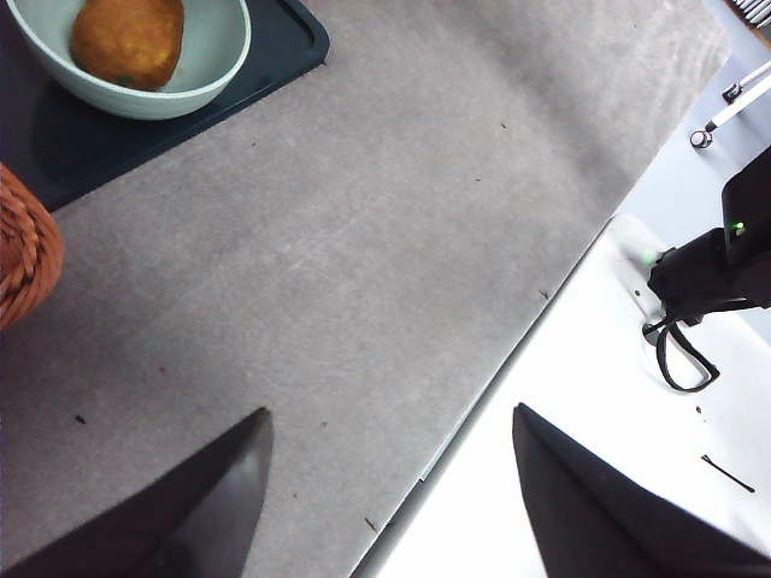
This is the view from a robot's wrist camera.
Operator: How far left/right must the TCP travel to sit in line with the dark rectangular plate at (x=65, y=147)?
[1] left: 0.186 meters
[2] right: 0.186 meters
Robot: [1] left: 0.186 meters
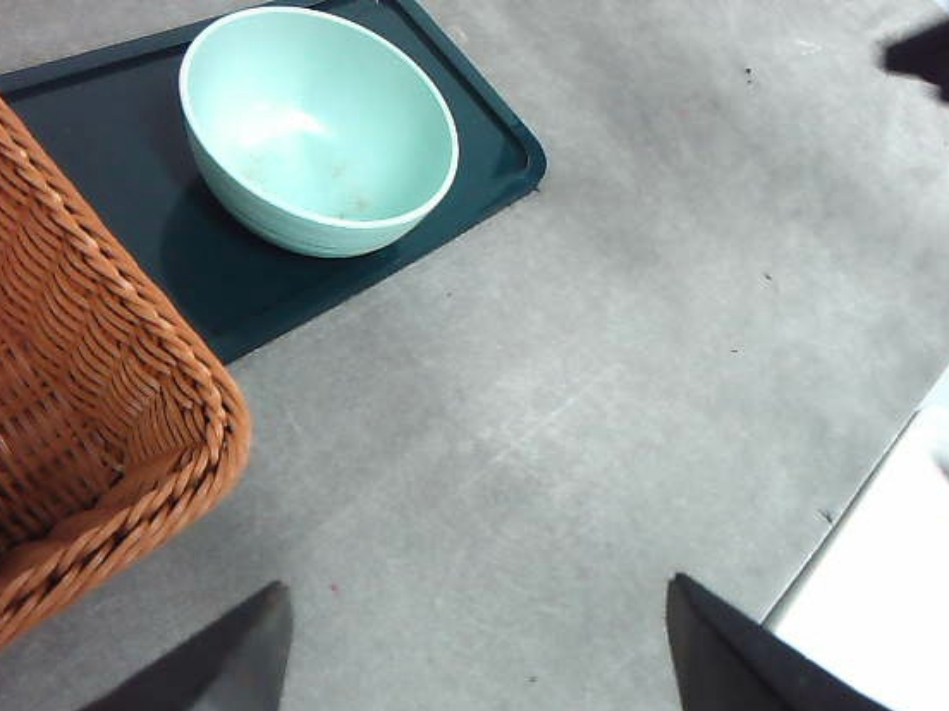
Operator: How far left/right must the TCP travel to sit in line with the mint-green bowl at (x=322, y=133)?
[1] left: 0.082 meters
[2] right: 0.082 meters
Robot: [1] left: 0.082 meters
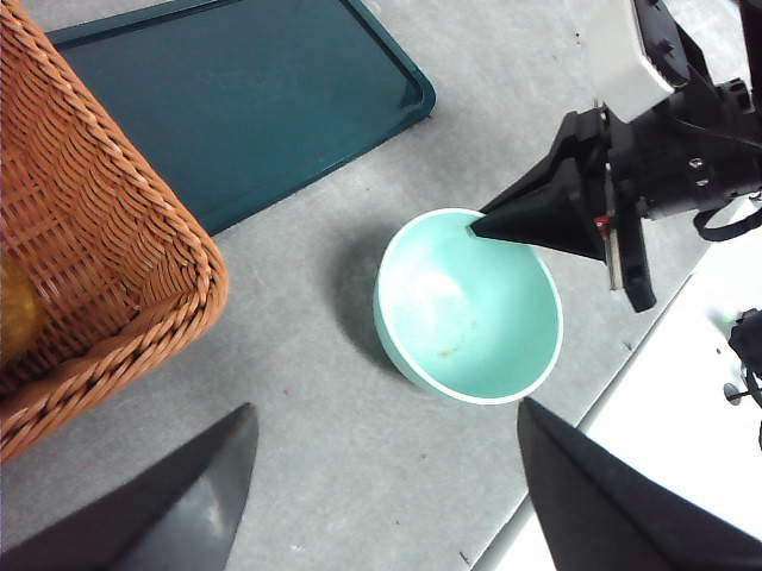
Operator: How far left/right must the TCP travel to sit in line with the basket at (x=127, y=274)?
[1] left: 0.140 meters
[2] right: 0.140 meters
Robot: [1] left: 0.140 meters
